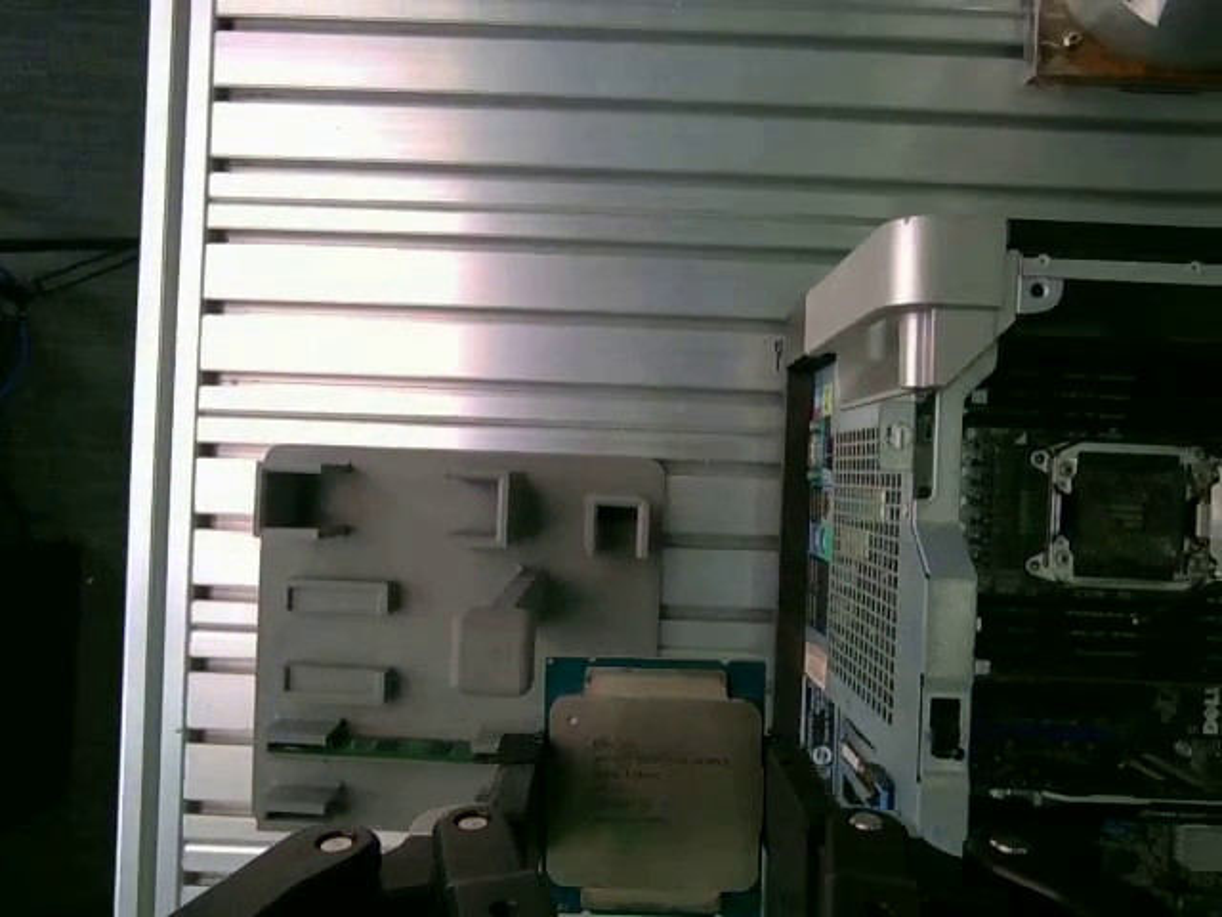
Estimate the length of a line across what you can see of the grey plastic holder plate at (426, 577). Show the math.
Real size ≈ 21.8 cm
Edges: (258, 636), (657, 643)
Size in the image = √((657 − 258)² + (643 − 636)²) = 399 px
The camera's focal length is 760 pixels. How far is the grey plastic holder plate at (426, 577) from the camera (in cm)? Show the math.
Depth = focal length × real size / size in the image = 760 × 21.8 / 399 = 41.5 cm
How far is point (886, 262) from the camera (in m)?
0.26
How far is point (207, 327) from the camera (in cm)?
42.1
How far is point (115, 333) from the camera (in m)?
1.29
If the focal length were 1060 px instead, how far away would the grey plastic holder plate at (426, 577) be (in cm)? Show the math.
Depth = focal length × real size / size in the image = 1060 × 21.8 / 399 = 57.9 cm
